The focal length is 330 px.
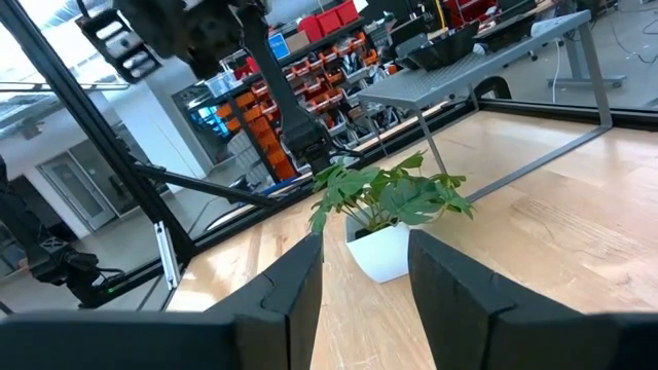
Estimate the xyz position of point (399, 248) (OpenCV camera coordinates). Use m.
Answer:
(0.072, 0.064, 0.347)

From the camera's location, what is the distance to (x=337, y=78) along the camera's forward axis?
87.27 inches

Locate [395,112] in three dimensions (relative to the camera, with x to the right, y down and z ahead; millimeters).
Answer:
(454, -519, 2312)

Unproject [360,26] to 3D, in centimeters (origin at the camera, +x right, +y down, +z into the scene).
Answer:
(19.7, -104.6, 215.1)

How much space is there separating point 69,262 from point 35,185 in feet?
15.23

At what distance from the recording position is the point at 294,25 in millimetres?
2115

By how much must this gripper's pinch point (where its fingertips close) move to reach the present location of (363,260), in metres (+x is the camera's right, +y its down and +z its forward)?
(0.025, 0.060, 0.246)

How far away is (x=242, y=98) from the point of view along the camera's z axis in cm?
257.7

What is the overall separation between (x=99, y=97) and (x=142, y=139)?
72.1 centimetres

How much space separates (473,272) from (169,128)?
5125 mm

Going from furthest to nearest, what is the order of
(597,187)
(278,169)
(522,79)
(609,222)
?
(522,79) → (278,169) → (597,187) → (609,222)

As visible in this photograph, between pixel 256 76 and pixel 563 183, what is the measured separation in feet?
8.02

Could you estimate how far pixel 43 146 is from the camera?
4.12 m

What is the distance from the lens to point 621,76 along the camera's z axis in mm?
2331

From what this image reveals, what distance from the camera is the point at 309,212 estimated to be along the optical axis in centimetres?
66.0

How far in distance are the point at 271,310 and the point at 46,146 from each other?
542.4cm

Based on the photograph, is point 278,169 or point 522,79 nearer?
point 278,169

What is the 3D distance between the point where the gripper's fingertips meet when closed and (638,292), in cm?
25.3

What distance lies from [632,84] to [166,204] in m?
2.93

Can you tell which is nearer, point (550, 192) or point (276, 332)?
point (276, 332)

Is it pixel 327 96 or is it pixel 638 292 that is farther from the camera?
pixel 327 96

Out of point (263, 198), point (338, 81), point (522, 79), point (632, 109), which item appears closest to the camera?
point (632, 109)

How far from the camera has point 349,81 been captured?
2203 millimetres

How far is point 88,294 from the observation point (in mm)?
742

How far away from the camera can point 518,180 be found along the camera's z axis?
0.42 m

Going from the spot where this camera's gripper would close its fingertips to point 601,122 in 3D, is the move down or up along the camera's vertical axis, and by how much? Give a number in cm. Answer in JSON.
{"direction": "up", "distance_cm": 10.3}

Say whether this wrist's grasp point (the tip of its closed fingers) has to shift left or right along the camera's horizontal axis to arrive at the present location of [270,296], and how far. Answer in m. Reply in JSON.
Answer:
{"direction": "left", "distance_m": 0.022}
